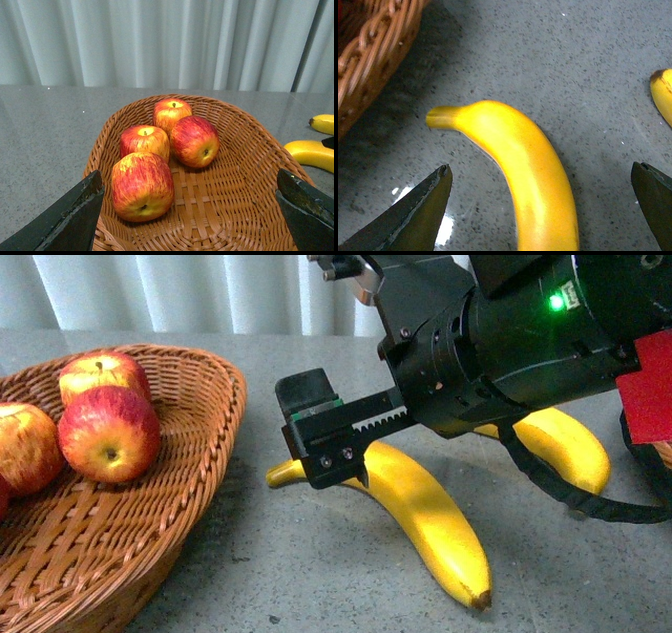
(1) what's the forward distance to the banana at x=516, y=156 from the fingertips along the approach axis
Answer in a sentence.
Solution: The forward offset of the banana at x=516, y=156 from the gripper's fingertips along the approach axis is 26 millimeters.
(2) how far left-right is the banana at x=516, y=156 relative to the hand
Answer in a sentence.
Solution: With respect to the gripper tips, the lateral displacement of the banana at x=516, y=156 is 8 millimeters to the left.
